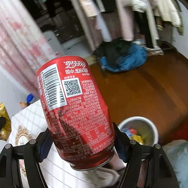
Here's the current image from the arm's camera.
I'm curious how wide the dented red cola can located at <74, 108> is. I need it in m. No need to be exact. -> About 0.06 m.
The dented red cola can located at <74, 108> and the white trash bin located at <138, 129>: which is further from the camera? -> The white trash bin.
